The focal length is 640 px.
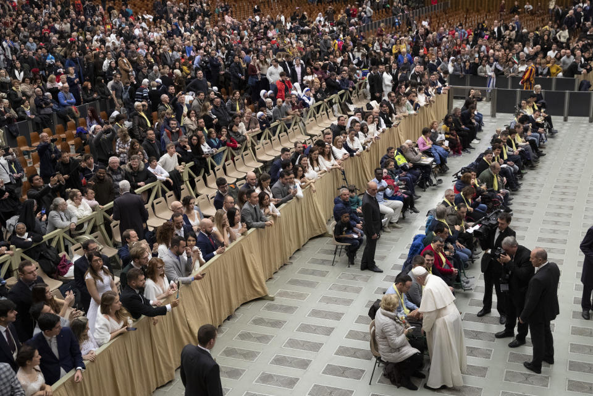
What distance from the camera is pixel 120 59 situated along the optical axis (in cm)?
1652

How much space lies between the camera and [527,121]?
17.1m

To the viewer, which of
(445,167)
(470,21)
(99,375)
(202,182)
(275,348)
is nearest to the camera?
(99,375)

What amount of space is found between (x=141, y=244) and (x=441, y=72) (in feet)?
58.4

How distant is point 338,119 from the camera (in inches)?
607

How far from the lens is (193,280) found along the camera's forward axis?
851 centimetres

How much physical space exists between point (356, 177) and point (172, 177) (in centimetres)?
427

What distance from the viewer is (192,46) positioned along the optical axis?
21250 millimetres

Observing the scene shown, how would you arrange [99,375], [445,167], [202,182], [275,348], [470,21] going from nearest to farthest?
[99,375], [275,348], [202,182], [445,167], [470,21]

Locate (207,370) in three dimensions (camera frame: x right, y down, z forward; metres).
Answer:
(-0.84, 1.64, 6.10)

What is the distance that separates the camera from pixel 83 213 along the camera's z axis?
35.1 ft

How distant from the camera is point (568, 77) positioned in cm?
2347

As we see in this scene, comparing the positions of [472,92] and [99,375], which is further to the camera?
[472,92]

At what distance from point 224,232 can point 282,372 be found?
2.30 m

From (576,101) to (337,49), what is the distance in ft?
27.5

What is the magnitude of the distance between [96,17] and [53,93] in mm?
9056

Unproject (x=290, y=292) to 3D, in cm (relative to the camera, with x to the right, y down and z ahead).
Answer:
(-10, 155, 1052)

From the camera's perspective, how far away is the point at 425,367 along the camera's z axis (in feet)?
27.0

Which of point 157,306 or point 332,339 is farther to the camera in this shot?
point 332,339

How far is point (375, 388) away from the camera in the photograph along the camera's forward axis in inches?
313

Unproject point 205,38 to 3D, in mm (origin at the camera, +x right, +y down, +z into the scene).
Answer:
(-3067, -5355, 21688)

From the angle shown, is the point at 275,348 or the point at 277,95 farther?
the point at 277,95

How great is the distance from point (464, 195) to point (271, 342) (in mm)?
4576
